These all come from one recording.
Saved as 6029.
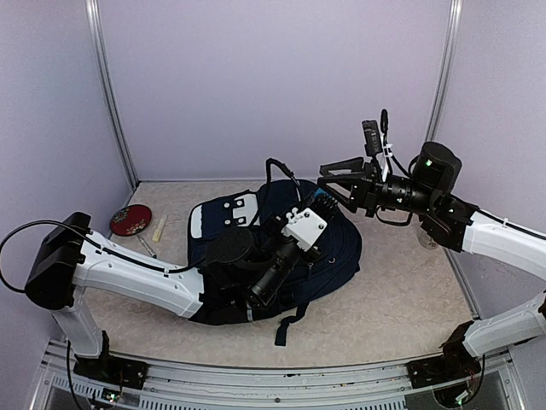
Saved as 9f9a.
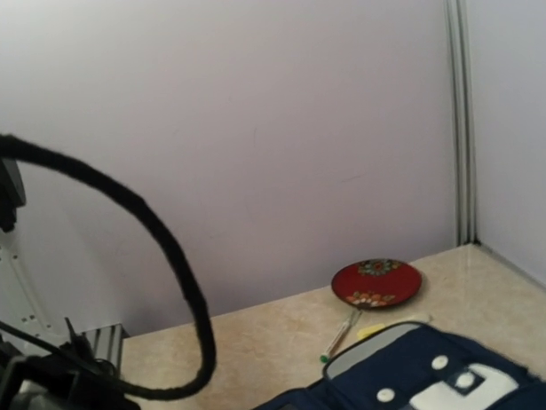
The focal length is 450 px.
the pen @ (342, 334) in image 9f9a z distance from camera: 688 millimetres
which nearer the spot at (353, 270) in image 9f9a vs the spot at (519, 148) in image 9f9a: the spot at (519, 148) in image 9f9a
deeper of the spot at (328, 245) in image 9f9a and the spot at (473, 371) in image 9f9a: the spot at (328, 245) in image 9f9a
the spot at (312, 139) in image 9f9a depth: 794 millimetres
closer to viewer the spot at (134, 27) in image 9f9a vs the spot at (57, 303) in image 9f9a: the spot at (134, 27) in image 9f9a
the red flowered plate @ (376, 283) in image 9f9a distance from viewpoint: 800 millimetres
